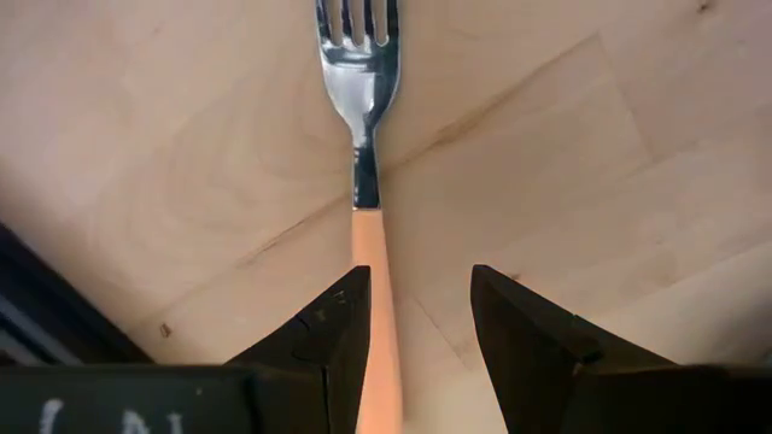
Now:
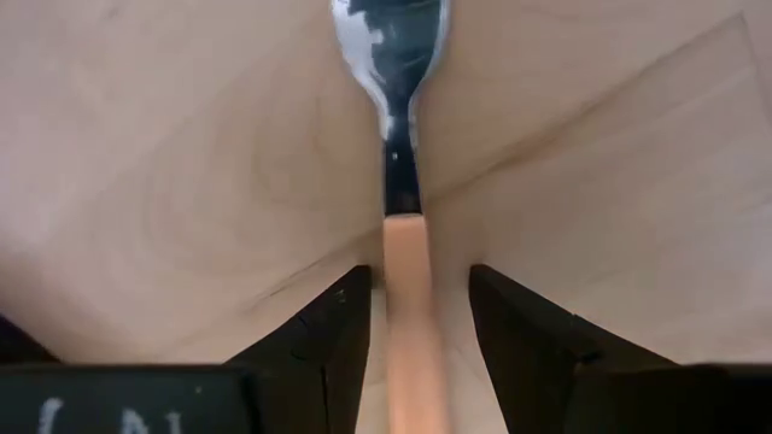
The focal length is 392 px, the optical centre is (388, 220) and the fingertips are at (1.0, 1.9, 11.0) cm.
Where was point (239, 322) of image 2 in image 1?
[238, 274]
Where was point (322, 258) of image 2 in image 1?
[305, 219]
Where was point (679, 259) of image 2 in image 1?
[579, 217]
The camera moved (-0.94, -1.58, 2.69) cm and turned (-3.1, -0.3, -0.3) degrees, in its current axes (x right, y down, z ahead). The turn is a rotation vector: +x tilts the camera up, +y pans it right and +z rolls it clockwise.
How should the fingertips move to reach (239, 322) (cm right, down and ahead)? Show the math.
Match in image 1: (238, 274)
Lens distortion: small
With the camera's turn undone = (238, 274) rotated by (3.1, 0.3, 0.3) degrees = (241, 252)
Shift in y = 252 − 322 = -70 px
Pixels from centre = 252 − 220 = 32 px
Depth = (focal length × move down − pixels from centre × move ahead) ÷ shift = (392 × (-1.58) − 32 × 2.69) ÷ (-70) = (-619.36 − 86.08) ÷ (-70) = -705.44 ÷ (-70) = 10.1 cm
Right of the camera = (x − centre x) × depth ÷ focal length = (239 − 388) × 10.1 ÷ 392 = -3.8 cm
Down from the camera = (y − centre y) × depth ÷ focal length = (322 − 220) × 10.1 ÷ 392 = 2.6 cm
From the fingertips = (right, down, depth) − fingertips = (-3.8, 2.6, 10.1) − (1.0, 1.9, 11.0) = (-4.8, 0.7, -0.9) cm
Would closing now pinch that exact spot? maybe
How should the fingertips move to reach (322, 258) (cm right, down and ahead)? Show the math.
Match in image 1: (305, 219)
Lens distortion: small
With the camera's turn undone = (305, 219) rotated by (3.1, 0.3, 0.3) degrees = (307, 197)
Shift in y = 197 − 258 = -61 px
Pixels from centre = 197 − 220 = -23 px
Depth = (focal length × move down − pixels from centre × move ahead) ÷ shift = (392 × (-1.58) − (-23) × 2.69) ÷ (-61) = (-619.36 − (-61.87)) ÷ (-61) = -557.49 ÷ (-61) = 9.1 cm
Right of the camera = (x − centre x) × depth ÷ focal length = (322 − 388) × 9.1 ÷ 392 = -1.5 cm
Down from the camera = (y − centre y) × depth ÷ focal length = (258 − 220) × 9.1 ÷ 392 = 0.9 cm
From the fingertips = (right, down, depth) − fingertips = (-1.5, 0.9, 9.1) − (1.0, 1.9, 11.0) = (-2.5, -1.0, -1.9) cm
Would closing now pinch that exact spot? maybe
